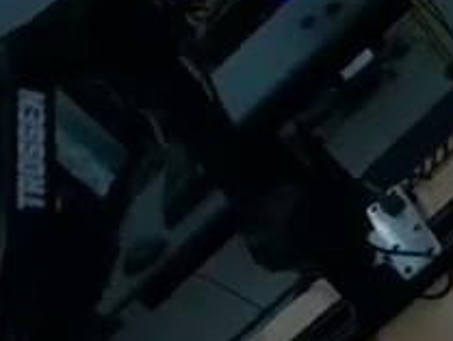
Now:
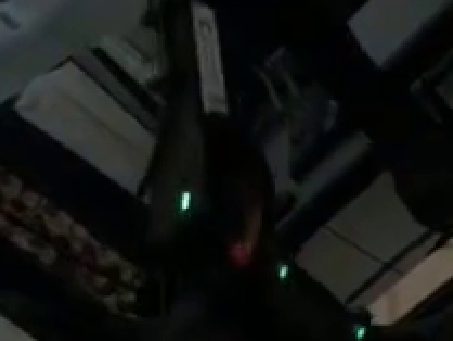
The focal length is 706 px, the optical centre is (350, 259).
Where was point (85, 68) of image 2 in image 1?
out of view
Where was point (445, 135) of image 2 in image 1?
[294, 187]
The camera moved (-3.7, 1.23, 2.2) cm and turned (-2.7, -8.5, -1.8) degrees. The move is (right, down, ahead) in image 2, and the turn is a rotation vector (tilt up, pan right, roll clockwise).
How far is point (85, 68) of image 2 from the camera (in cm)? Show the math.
In image 1: out of view, so can't triangulate
Estimated depth ≈ 497.7 cm
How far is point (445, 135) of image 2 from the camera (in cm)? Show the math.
In image 1: (294, 187)
Lens distortion: small
Corrected for the turn = (294, 187) rotated by (2.7, 8.5, 1.8) degrees = (402, 153)
Shift in x = 402 - 445 = -43 px
Pixels from centre = 402 - 350 = 52 px
Depth = (focal length * move right - pixels from centre * move ahead) / shift = (706 * (-3.7) - 52 * 2.2) / (-43) = (-2612.2 - 114.4) / (-43) = -2726.6 / (-43) = 63.4 cm
